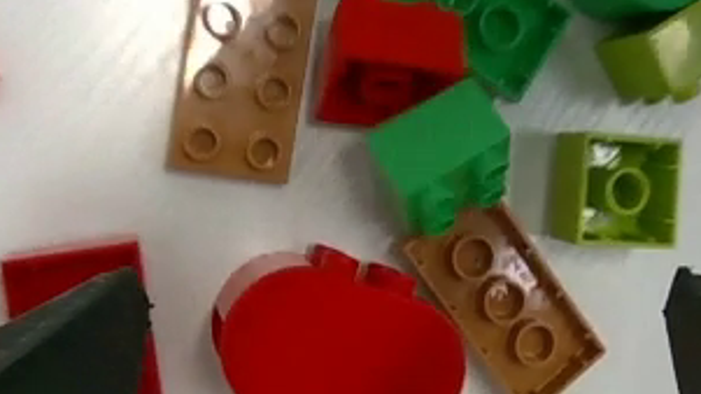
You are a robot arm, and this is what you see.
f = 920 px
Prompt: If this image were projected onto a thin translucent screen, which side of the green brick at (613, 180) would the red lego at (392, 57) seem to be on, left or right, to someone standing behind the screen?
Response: right

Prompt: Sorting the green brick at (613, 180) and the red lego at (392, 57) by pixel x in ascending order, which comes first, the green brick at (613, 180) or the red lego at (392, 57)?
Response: the red lego

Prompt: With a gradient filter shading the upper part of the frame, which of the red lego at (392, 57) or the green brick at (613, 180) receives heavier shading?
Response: the red lego

